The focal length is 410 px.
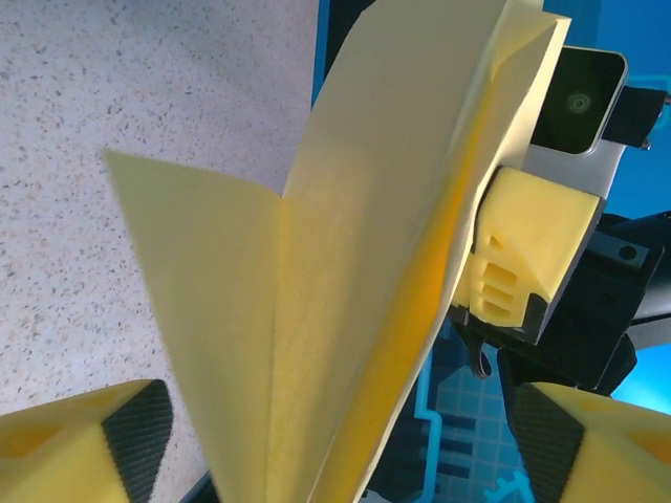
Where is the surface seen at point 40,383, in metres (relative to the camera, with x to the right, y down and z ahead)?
(-0.161, 0.072, 0.220)

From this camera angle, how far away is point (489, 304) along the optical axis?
14.4 centimetres

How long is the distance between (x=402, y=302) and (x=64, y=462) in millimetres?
62

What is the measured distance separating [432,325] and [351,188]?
3.9cm

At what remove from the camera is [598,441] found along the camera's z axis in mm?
64

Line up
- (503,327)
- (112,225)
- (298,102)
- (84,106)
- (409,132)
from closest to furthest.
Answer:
(409,132) → (503,327) → (84,106) → (112,225) → (298,102)

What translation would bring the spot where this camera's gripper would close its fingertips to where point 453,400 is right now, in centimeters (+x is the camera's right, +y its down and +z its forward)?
(18.9, 20.8, 56.3)

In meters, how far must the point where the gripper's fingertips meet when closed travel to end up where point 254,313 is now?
0.03

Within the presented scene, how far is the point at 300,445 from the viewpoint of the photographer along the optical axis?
8.1 cm

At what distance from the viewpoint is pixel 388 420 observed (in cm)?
8.0

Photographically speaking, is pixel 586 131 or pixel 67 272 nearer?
pixel 586 131

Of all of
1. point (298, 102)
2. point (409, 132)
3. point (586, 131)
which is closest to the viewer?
point (409, 132)

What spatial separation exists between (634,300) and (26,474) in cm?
18.6

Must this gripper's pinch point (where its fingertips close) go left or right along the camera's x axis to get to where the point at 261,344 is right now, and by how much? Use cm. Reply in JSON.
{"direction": "left", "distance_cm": 1.8}

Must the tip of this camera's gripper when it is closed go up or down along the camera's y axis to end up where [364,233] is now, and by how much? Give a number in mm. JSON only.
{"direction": "up", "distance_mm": 38}

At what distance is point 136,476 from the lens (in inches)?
3.19

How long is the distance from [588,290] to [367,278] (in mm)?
120

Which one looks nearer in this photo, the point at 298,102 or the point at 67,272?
the point at 67,272

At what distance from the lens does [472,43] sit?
0.10 metres

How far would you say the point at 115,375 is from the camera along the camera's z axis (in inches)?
10.82

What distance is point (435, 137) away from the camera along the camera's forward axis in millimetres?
93

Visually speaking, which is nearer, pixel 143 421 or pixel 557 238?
pixel 143 421

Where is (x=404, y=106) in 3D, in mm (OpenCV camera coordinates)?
(17, -37, 103)

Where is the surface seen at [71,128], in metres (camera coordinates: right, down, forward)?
(-0.146, -0.068, 0.223)

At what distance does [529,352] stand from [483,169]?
105mm

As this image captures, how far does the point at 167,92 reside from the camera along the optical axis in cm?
29.8

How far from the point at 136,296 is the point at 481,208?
25.8 centimetres
